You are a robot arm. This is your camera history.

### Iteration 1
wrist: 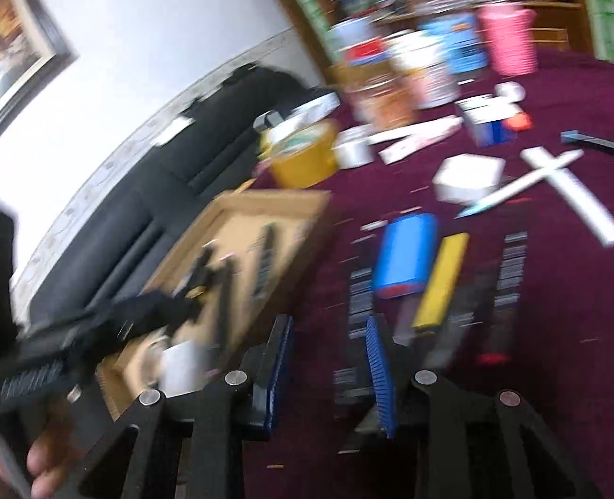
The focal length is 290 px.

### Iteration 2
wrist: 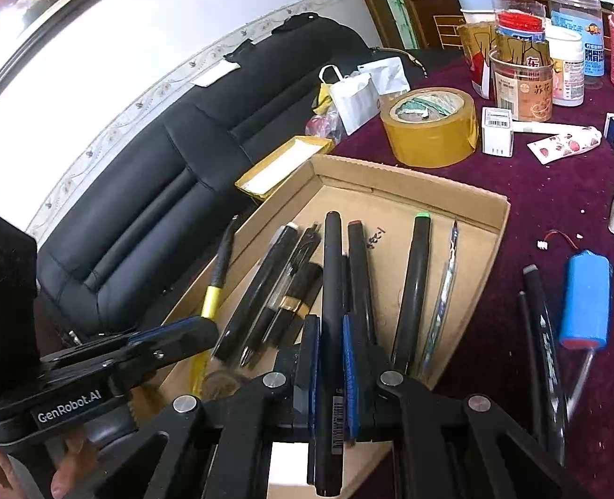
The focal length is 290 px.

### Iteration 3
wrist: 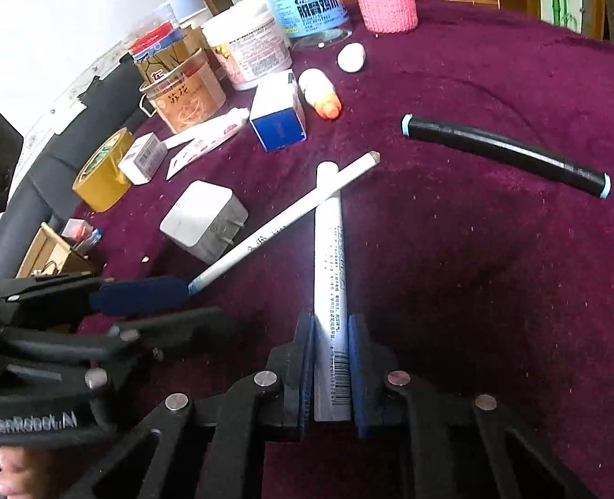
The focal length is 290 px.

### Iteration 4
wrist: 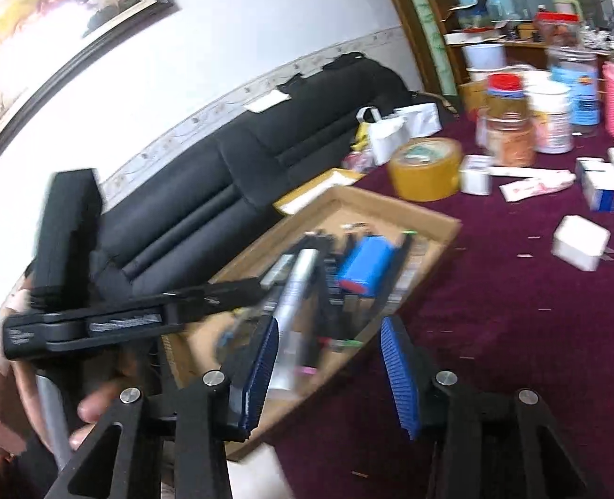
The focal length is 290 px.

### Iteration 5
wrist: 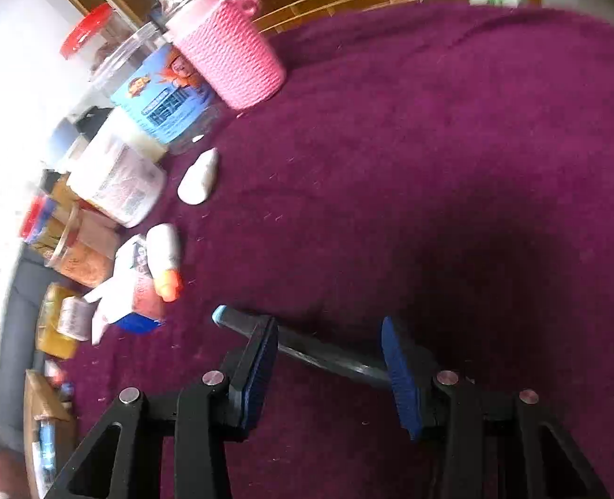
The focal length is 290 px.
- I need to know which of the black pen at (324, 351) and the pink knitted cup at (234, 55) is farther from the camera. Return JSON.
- {"result": "pink knitted cup"}
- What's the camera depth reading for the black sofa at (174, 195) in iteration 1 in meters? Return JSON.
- {"result_m": 1.09}
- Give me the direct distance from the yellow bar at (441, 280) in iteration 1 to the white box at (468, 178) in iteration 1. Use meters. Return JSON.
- {"result_m": 0.11}
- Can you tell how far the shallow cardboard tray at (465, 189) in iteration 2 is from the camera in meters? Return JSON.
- {"result_m": 0.18}
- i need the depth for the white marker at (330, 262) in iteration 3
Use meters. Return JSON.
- {"result_m": 0.14}
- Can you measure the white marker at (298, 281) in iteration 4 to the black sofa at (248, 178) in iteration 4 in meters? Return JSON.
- {"result_m": 0.94}
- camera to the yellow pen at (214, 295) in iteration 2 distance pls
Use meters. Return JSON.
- {"result_m": 0.17}
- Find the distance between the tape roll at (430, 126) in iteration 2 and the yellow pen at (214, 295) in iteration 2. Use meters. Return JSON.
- {"result_m": 0.24}
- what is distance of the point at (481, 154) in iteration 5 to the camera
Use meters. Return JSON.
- {"result_m": 0.14}
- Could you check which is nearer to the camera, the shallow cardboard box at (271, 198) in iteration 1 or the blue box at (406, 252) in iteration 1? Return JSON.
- {"result": "blue box"}
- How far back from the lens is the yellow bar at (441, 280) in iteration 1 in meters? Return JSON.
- {"result_m": 0.20}
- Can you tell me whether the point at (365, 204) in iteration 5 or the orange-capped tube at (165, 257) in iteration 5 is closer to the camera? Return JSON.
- {"result": "point at (365, 204) in iteration 5"}
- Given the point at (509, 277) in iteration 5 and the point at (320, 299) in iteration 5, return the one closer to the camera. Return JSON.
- {"result": "point at (509, 277) in iteration 5"}
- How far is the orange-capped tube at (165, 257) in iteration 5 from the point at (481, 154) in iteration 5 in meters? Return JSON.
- {"result_m": 0.24}
